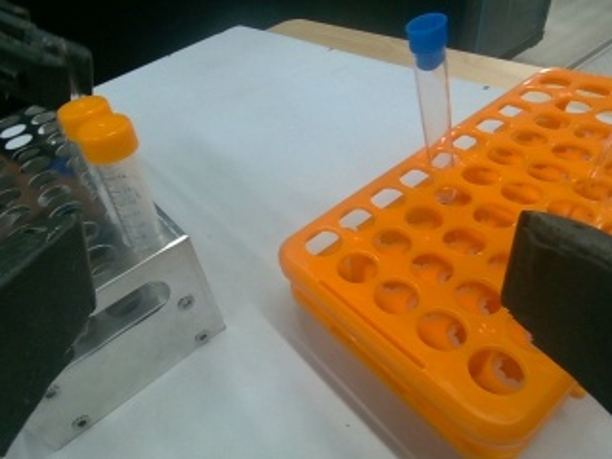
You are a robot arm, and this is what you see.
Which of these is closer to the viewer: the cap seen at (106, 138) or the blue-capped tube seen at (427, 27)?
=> the cap
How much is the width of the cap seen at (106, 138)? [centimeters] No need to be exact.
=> 2cm
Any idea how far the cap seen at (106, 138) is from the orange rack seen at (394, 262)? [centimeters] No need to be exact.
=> 13cm
